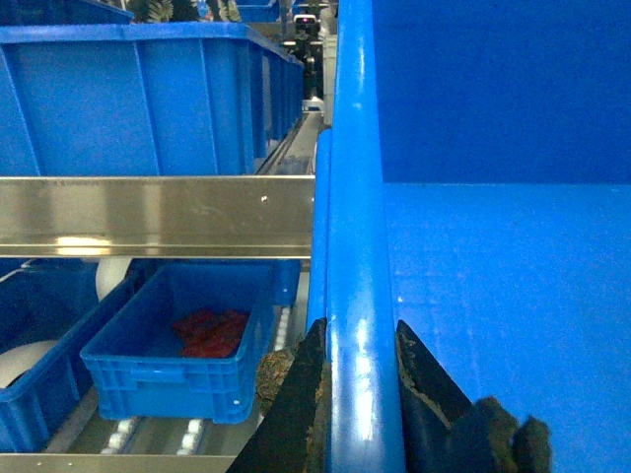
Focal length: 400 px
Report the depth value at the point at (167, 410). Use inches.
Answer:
Around 31.9 in
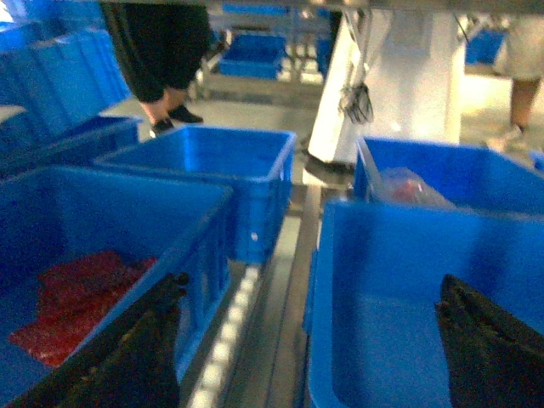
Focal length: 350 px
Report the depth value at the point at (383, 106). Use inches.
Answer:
Around 46.2 in
